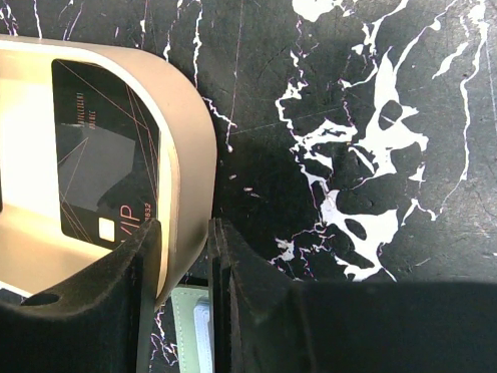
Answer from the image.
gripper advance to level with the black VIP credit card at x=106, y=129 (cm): 4.1
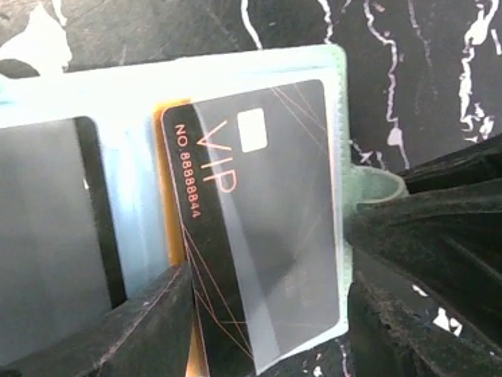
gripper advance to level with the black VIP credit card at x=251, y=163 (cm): 2.7
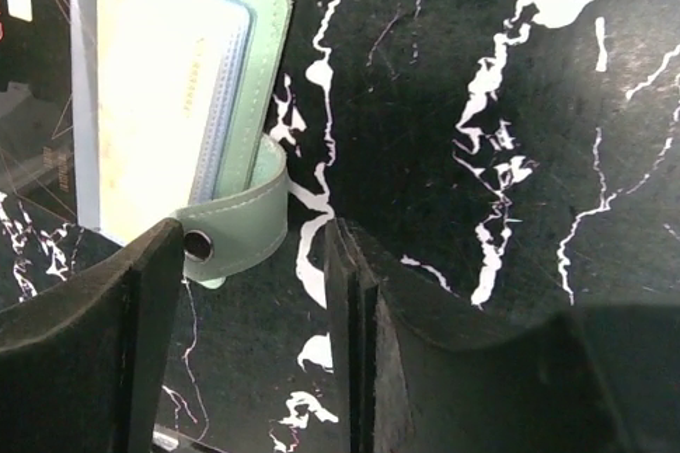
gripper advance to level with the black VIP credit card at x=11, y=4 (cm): 5.9
